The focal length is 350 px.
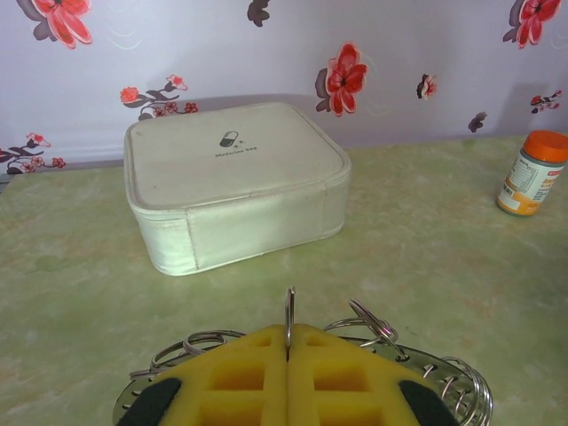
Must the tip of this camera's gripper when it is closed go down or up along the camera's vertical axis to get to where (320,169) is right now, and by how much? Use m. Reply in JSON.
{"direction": "up", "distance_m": 0.079}

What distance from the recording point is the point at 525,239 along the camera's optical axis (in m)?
0.450

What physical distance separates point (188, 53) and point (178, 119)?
110 millimetres

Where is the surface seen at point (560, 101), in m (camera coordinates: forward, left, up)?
(0.682, -0.546, 0.219)

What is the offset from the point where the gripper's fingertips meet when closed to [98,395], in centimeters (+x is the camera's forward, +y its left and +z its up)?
(19.6, 15.7, -12.4)

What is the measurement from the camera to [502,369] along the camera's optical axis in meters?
0.314

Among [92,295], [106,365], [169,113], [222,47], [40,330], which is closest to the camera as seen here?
[106,365]

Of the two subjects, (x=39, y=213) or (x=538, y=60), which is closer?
(x=39, y=213)

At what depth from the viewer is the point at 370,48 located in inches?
22.02

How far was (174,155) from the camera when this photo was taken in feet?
1.372

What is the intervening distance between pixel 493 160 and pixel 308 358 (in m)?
0.659

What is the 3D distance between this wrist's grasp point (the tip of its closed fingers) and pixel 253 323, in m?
0.267

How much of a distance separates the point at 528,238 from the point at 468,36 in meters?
0.348

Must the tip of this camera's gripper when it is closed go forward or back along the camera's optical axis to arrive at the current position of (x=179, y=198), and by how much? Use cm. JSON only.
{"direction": "forward", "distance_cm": 26.0}

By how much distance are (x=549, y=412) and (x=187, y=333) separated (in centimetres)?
32.2

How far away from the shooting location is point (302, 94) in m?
0.587

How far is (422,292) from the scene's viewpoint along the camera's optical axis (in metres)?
0.381

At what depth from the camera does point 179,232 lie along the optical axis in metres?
0.355

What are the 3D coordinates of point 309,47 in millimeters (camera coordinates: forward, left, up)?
(543, -39, 258)

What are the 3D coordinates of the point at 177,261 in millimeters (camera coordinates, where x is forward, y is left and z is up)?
(379, 116, -53)

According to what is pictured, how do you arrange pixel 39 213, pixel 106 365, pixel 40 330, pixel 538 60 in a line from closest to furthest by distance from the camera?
1. pixel 106 365
2. pixel 40 330
3. pixel 39 213
4. pixel 538 60

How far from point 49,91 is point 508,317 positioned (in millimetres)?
673

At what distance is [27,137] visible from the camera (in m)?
0.554

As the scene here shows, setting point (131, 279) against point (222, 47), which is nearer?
point (131, 279)

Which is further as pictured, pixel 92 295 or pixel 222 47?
pixel 222 47

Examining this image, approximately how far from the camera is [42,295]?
370 mm
